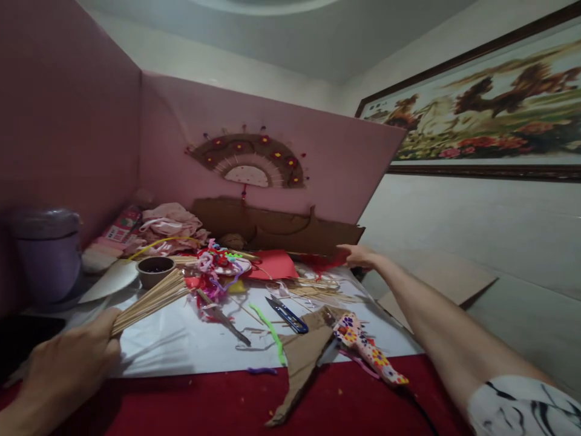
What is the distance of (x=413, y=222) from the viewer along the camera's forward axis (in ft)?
5.74

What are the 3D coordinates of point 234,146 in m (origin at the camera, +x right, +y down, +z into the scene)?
(-0.162, -0.276, 0.525)

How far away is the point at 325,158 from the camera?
630 mm

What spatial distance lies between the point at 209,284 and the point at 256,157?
475mm

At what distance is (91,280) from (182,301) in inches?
7.48

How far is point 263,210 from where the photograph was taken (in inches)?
25.32

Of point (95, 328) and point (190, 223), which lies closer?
point (95, 328)

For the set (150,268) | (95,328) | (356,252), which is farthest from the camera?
(356,252)

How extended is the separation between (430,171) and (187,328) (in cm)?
180.1

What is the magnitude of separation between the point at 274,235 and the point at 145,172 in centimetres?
49.3

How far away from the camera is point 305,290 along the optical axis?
1.663 ft

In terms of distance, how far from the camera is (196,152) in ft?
1.67

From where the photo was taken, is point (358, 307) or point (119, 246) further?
point (358, 307)

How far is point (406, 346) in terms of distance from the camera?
1.321 ft

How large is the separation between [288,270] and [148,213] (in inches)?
17.08

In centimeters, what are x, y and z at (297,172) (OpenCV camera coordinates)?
(1.7, -19.2, 62.3)

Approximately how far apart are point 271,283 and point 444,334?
12.75 inches

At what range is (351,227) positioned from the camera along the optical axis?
768mm

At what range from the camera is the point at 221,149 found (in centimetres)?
52.0

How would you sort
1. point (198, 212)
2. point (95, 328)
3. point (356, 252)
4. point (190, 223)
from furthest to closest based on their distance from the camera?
point (198, 212) > point (190, 223) > point (356, 252) > point (95, 328)

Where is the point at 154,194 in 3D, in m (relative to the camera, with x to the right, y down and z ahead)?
(-0.428, -0.101, 0.526)

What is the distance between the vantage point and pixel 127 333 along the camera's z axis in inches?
9.83

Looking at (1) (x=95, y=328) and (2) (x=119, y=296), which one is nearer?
(1) (x=95, y=328)
